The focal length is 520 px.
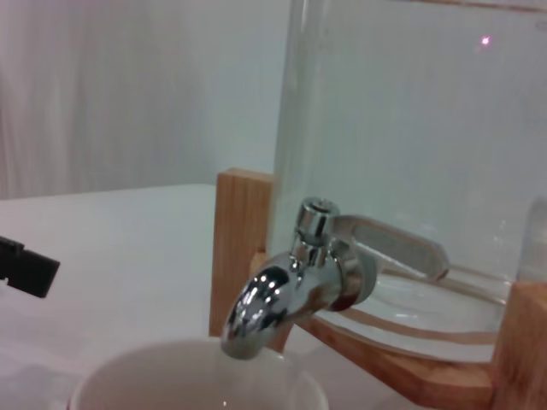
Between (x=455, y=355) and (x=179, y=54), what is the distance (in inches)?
24.71

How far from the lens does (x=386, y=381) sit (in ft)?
0.698

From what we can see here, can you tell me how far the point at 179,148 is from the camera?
77.3 cm

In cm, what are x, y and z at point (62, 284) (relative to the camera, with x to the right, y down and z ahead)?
(-18.6, 6.7, 44.8)

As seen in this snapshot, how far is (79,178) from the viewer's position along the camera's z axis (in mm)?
1088

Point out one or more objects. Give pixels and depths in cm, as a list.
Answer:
- faucet (295,283): 19.2 cm

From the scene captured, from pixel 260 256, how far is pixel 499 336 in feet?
0.430

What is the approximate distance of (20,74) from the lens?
1.263 meters

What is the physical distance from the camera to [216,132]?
0.695m

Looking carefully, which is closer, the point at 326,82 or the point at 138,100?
the point at 326,82

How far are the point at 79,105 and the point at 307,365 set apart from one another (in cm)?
84.3

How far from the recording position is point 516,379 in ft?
0.619

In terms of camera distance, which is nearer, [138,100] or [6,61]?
[138,100]

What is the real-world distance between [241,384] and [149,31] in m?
0.683

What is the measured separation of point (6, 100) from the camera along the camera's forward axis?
1.368 metres

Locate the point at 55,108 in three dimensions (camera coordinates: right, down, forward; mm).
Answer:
(-485, -214, 1130)

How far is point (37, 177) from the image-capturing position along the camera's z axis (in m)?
1.283

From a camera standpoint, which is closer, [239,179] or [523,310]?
[523,310]
